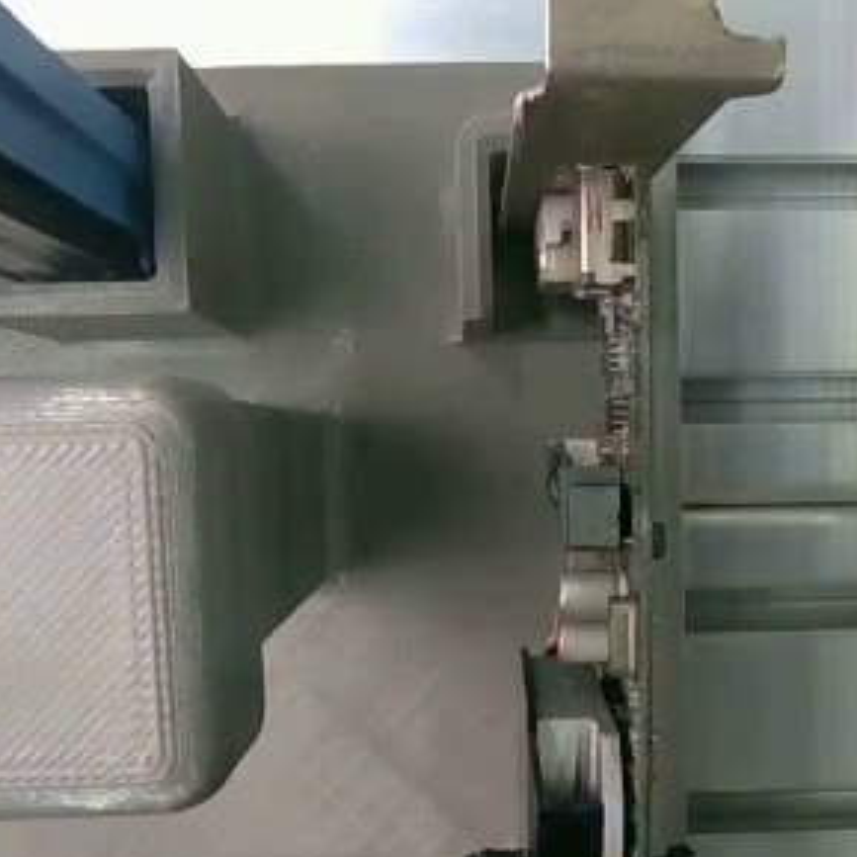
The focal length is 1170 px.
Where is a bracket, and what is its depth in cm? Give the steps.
Position in the image: (630, 57)
Edges: (547, 71), (784, 71)
Apparent size = 784 − 547 = 237 px
True size ≈ 1.9 cm
Distance = focal length × true size ÷ apparent size = 1170 × 1.9 ÷ 237 = 9.4 cm
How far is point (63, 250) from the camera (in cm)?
15.2
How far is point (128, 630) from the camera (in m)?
0.07
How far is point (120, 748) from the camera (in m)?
0.07
